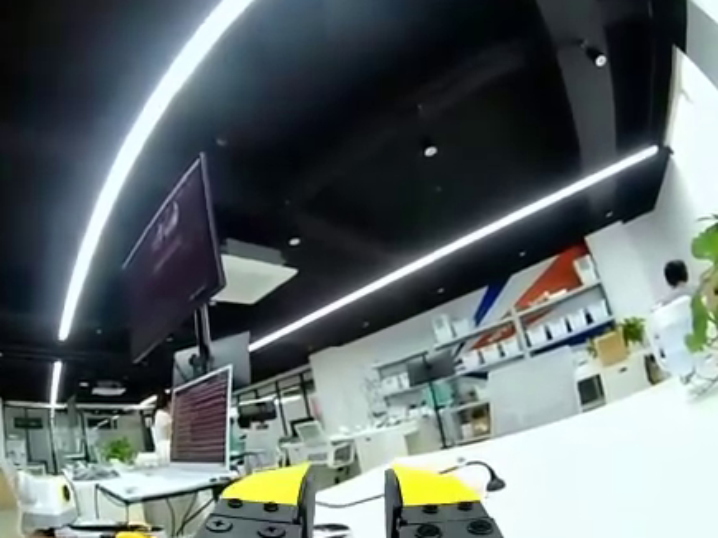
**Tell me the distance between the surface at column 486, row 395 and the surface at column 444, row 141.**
Somewhere around 400.7 centimetres.

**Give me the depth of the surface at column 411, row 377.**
About 409.9 centimetres.

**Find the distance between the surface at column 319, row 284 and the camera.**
The depth is 457.7 centimetres.

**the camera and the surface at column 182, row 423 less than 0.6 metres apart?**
No.

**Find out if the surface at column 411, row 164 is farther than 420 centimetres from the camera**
No.

